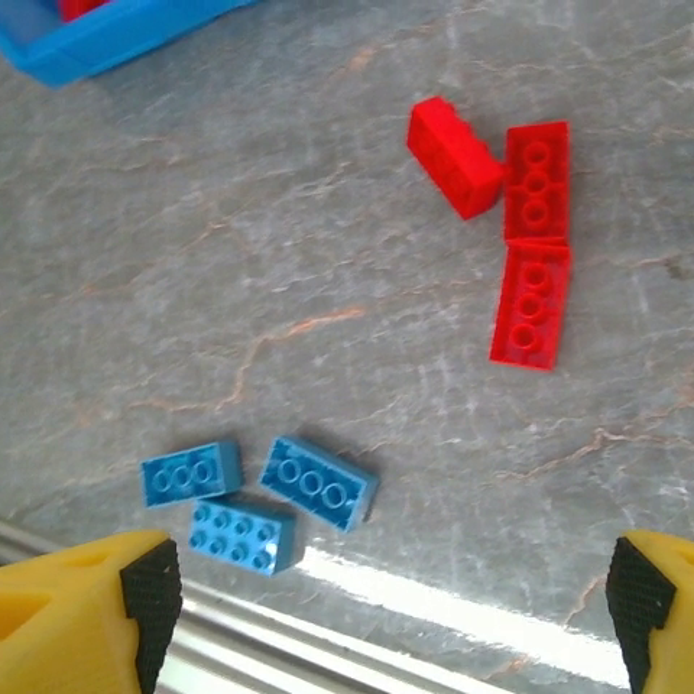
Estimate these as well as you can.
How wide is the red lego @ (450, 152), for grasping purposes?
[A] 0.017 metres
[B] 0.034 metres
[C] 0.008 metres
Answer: [B] 0.034 metres
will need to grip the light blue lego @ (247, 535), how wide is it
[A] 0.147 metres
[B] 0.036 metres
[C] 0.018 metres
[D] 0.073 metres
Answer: [B] 0.036 metres
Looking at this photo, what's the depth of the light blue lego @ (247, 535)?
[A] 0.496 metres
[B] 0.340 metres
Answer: [B] 0.340 metres
